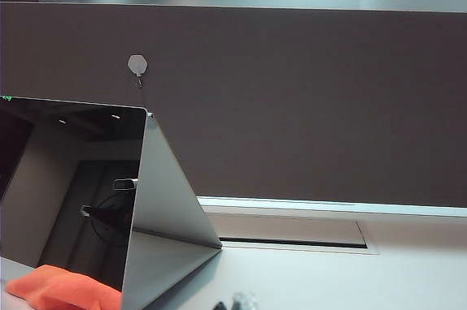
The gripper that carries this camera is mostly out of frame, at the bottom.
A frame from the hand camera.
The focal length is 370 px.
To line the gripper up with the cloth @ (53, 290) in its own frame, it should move 19.3 cm to the left and 20.1 cm down.
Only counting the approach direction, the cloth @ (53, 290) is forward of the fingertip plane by 16.9 cm.
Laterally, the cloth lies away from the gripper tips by 19.3 cm to the left.
